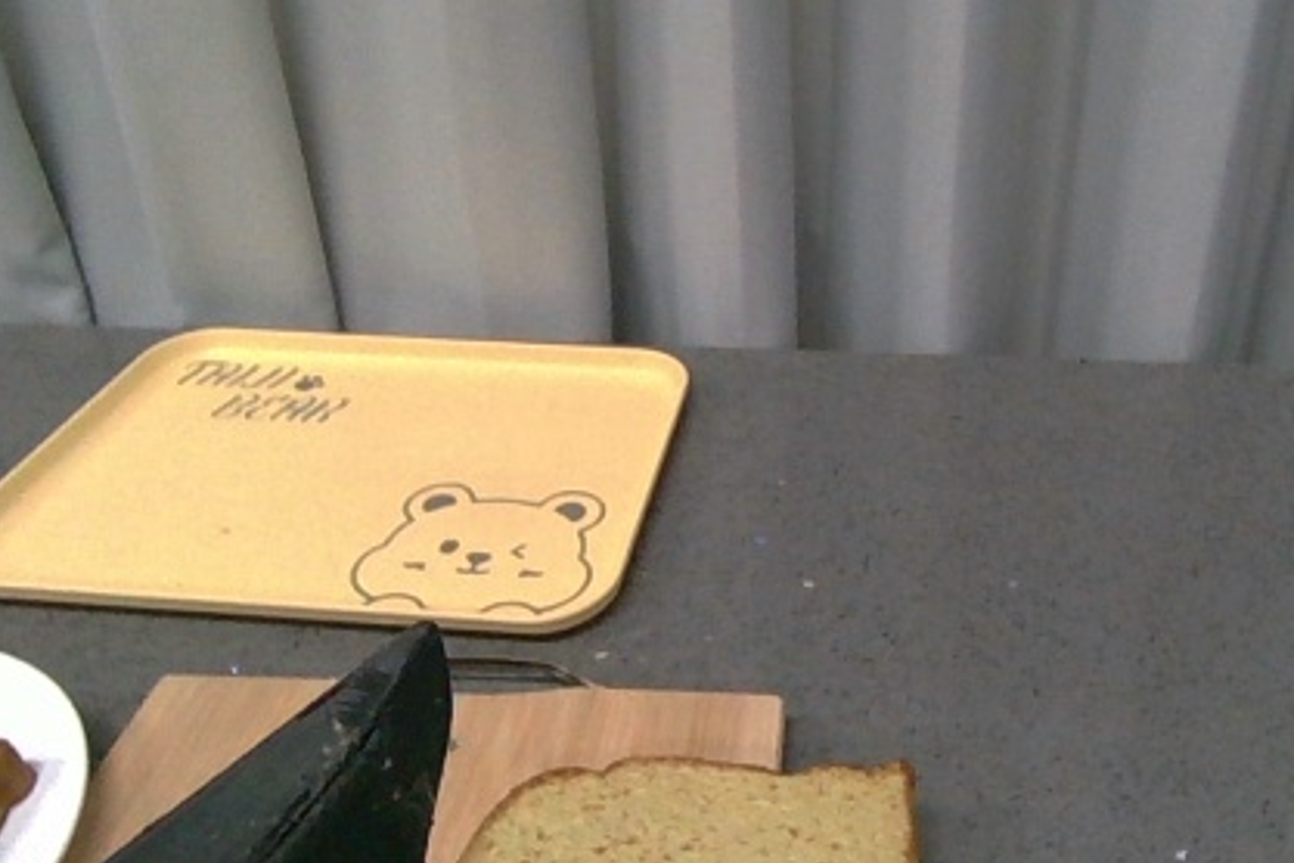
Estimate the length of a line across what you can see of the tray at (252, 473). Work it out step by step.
True span ~ 31.4 cm
Edge pixels: (21, 463), (650, 494)
Apparent span = sqrt((650 - 21)**2 + (494 - 463)**2) = 630 px
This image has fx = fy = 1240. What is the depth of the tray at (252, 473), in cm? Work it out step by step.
Distance = focal length * true span / apparent span = 1240 * 31.4 / 630 = 61.8 cm
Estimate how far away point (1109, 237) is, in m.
0.718
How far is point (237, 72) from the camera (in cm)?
65.1
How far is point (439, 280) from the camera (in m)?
0.721
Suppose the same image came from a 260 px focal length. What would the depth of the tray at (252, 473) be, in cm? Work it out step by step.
Distance = focal length * true span / apparent span = 260 * 31.4 / 630 = 13.0 cm
